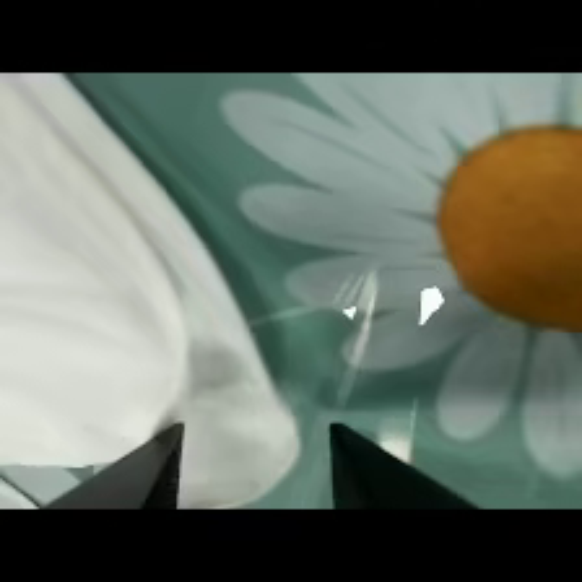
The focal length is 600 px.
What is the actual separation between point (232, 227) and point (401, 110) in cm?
5.4

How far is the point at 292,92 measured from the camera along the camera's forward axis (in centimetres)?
11.4

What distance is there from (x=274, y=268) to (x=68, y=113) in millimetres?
62

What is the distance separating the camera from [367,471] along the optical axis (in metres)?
0.155

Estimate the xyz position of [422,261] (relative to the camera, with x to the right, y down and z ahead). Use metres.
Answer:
(0.037, -0.013, 0.129)

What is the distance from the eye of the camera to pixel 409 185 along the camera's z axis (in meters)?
0.117

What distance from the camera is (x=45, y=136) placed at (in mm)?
151

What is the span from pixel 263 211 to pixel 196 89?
3.1 cm

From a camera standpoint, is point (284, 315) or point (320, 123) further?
point (284, 315)

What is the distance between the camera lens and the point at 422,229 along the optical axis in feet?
0.403

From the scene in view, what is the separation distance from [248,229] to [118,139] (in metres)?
0.038

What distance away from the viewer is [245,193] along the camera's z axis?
0.138m

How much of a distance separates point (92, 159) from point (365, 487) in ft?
0.356

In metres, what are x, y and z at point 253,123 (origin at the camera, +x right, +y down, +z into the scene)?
(0.000, -0.041, 0.123)

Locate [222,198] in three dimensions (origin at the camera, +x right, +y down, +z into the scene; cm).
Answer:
(-0.7, -3.0, 14.3)

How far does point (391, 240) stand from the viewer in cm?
12.9

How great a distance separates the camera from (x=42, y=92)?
14.2cm

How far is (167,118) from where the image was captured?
13.2 centimetres

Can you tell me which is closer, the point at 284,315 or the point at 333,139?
the point at 333,139
